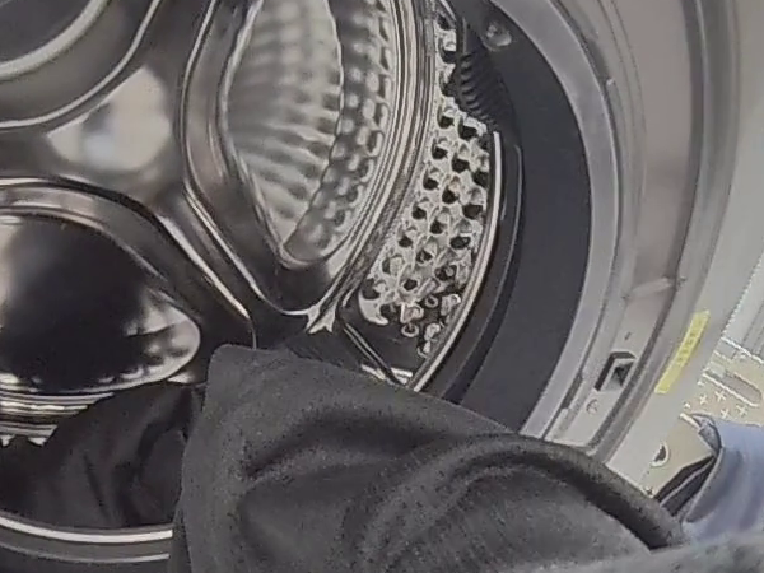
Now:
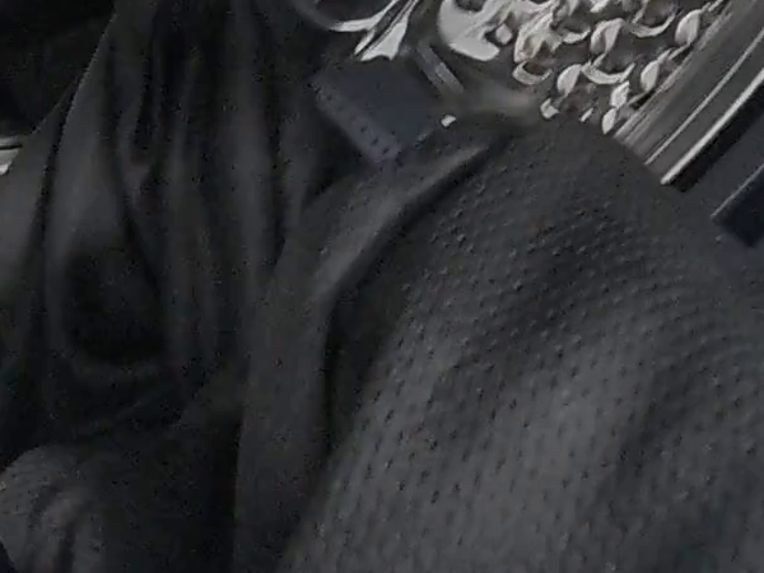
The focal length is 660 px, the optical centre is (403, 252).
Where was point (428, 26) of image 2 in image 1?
[349, 308]
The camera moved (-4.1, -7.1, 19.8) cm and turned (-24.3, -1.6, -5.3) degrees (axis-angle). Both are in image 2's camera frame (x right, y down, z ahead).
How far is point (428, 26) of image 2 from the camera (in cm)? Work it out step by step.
Same point in image 1: (349, 308)
Lens distortion: too large to triangulate
Depth by eye ≈ 36.7 cm
